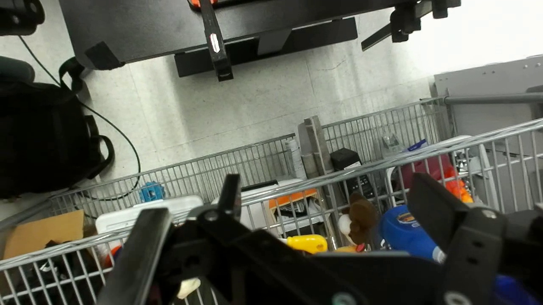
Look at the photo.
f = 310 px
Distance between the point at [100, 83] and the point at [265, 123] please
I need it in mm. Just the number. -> 586
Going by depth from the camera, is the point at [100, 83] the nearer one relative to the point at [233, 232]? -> no
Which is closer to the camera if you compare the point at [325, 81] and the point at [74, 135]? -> point at [74, 135]
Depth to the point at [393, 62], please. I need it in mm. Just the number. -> 1146
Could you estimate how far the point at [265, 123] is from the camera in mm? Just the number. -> 1142
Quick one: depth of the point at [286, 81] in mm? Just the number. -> 1131
